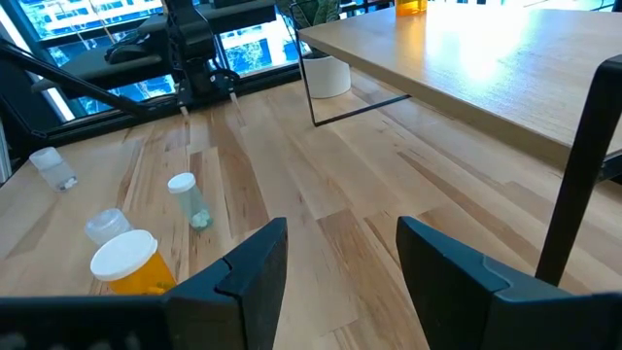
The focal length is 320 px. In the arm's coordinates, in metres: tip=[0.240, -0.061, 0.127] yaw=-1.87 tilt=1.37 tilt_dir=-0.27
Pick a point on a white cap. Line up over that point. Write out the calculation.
White cap: at (123, 254)
Spot straight below the gripper: below the picture
Gap right in the picture ≈ -0.171 m
Gap up in the picture ≈ 0.085 m
Picture right, in the arm's axes = (cos(yaw), sin(yaw)) = (cos(-1.87), sin(-1.87)) = (-0.295, -0.956)
Picture up, in the arm's axes = (-sin(yaw), cos(yaw)) = (0.956, -0.295)
Move = gap right · picture right + gap up · picture up = -0.171 · (-0.295, -0.956) + 0.085 · (0.956, -0.295) = (0.132, 0.138) m
New position = tip + move = (0.240, -0.061) + (0.132, 0.138) = (0.372, 0.077) m
Distance to move = √(0.132² + 0.138²) = 0.191 m
Lined up before moving (within 0.02 m)? 0.191 ≥ 0.02, so no
